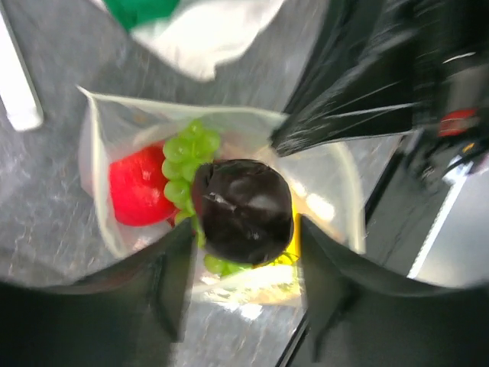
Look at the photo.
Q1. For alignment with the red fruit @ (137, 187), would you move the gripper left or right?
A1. left

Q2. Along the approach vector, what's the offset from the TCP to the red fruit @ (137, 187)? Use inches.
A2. 2.5

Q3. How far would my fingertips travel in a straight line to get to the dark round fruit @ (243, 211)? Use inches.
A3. 0.4

